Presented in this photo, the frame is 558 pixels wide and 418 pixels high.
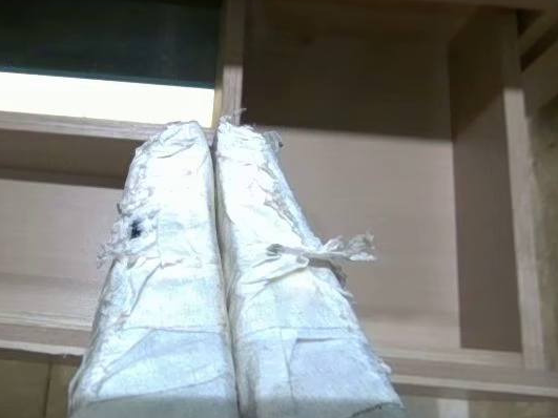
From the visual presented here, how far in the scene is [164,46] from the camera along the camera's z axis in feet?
2.58

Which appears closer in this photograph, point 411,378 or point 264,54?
point 411,378

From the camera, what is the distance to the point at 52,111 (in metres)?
0.74

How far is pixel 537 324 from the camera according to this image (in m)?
0.63

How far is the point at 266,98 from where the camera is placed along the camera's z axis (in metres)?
0.77

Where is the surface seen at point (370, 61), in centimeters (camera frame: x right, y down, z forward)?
(10.1, -16.9, 80.1)

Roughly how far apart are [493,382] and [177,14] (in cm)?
53.0

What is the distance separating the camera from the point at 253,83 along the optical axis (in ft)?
2.52

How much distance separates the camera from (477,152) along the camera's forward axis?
72.6 centimetres

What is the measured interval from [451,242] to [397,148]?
115 millimetres

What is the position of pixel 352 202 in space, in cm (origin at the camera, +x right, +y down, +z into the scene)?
(7.5, -0.8, 75.4)

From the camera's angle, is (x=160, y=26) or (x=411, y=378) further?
(x=160, y=26)

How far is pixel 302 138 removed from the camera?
0.76m

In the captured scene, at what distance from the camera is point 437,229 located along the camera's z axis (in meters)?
0.76

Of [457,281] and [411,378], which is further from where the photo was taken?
[457,281]

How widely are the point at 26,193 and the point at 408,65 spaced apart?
45.3 centimetres

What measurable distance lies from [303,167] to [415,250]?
145 millimetres

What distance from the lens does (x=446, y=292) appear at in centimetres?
74.6

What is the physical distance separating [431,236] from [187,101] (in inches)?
11.97

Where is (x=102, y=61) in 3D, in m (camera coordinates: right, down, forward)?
(-0.206, -0.173, 0.768)

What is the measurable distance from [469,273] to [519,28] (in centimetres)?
24.5
